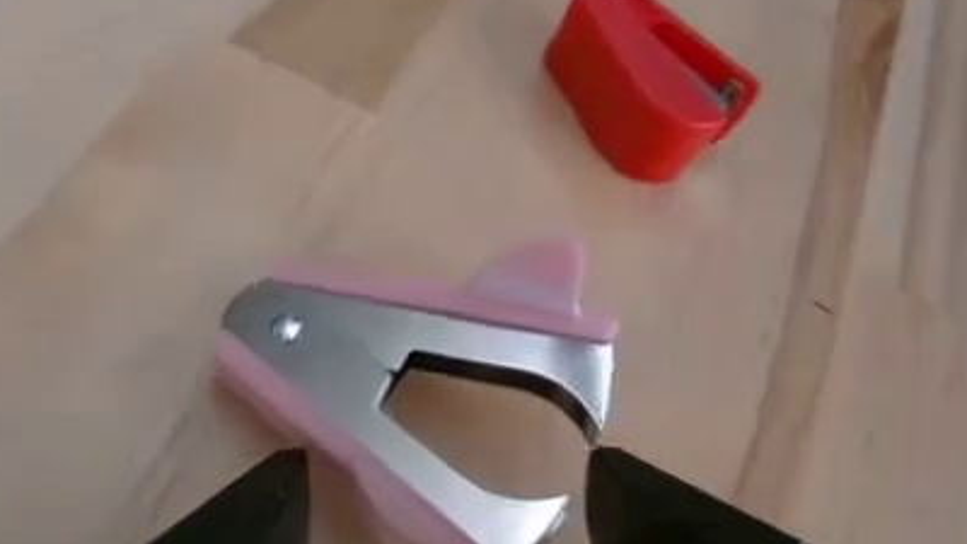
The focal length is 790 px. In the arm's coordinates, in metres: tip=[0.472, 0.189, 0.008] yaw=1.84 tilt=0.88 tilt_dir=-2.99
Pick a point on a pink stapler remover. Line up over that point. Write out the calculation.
Pink stapler remover: pixel (342, 354)
Where the gripper would land: (463, 478)
Offset right in the picture ≈ -0.018 m
Offset up in the picture ≈ 0.015 m
Picture right, in the arm's axes = (cos(yaw), sin(yaw)) = (cos(1.84), sin(1.84)) = (-0.266, 0.964)
Picture up, in the arm's axes = (-sin(yaw), cos(yaw)) = (-0.964, -0.266)
Move = offset right × picture right + offset up × picture up = -0.018 × (-0.266, 0.964) + 0.015 × (-0.964, -0.266) = (-0.010, -0.021) m
Goal = tip + move = (0.472, 0.189) + (-0.010, -0.021) = (0.462, 0.168) m
Length of the move = √((-0.010)² + (-0.021)²) = 0.023 m
Lined up to begin with (within 0.02 m)? 0.023 ≥ 0.02, so no
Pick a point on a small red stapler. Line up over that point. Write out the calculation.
Small red stapler: pixel (649, 54)
Where the gripper would land: (463, 478)
Offset right in the picture ≈ 0.035 m
Offset up in the picture ≈ 0.078 m
Picture right, in the arm's axes = (cos(yaw), sin(yaw)) = (cos(1.84), sin(1.84)) = (-0.266, 0.964)
Picture up, in the arm's axes = (-sin(yaw), cos(yaw)) = (-0.964, -0.266)
Move = offset right × picture right + offset up × picture up = 0.035 × (-0.266, 0.964) + 0.078 × (-0.964, -0.266) = (-0.085, 0.013) m
Goal = tip + move = (0.472, 0.189) + (-0.085, 0.013) = (0.387, 0.202) m
Length of the move = √((-0.085)² + 0.013²) = 0.086 m
Lined up to begin with (within 0.02 m)? 0.086 ≥ 0.02, so no
